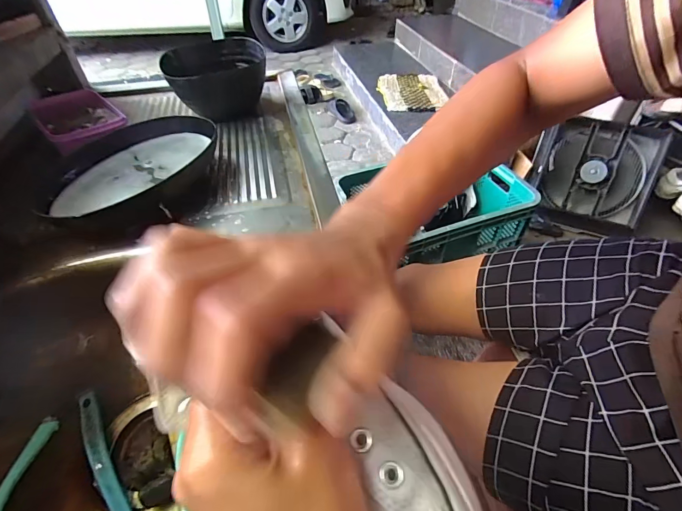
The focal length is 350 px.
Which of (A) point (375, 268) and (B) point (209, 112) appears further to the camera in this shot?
(B) point (209, 112)

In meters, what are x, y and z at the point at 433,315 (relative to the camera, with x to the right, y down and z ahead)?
(0.140, 0.091, 0.534)

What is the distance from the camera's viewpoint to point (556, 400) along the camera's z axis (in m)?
0.363

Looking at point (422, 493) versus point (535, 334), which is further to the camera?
point (535, 334)

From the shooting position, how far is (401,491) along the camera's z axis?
0.169m

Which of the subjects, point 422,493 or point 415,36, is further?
point 415,36

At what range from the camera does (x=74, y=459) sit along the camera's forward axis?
356 millimetres

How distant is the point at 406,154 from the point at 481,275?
0.284m

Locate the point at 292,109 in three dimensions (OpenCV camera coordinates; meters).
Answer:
(-0.081, -0.247, 0.592)

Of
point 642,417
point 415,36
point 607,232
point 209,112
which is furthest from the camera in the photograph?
point 415,36

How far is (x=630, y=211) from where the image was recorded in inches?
47.72

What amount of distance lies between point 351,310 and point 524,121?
0.850ft

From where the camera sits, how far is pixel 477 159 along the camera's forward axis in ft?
0.987

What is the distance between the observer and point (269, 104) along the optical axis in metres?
0.636

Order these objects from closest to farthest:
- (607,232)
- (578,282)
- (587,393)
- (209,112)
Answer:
(587,393)
(578,282)
(209,112)
(607,232)

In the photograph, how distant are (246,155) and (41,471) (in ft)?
1.387

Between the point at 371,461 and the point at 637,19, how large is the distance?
0.298m

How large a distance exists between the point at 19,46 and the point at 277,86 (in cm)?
39.3

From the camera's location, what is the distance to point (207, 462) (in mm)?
141

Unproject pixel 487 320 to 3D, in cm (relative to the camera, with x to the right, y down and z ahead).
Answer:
(20.4, 9.1, 49.3)

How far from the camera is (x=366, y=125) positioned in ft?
6.720

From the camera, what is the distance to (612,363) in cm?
35.4

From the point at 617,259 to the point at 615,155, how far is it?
104.5cm
